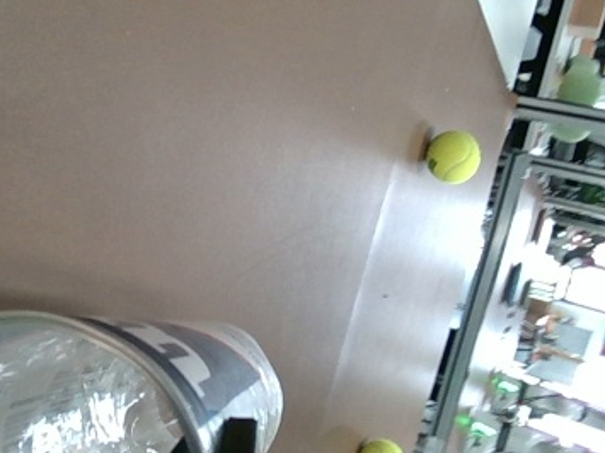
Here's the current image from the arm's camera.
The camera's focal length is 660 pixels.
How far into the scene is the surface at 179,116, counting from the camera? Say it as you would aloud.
thirty-five centimetres
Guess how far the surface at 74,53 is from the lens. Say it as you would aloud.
twenty-seven centimetres
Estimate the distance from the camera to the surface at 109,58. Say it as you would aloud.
twenty-nine centimetres
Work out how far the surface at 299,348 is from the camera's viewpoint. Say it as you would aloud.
sixty-two centimetres
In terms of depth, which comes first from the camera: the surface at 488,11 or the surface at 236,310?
the surface at 236,310
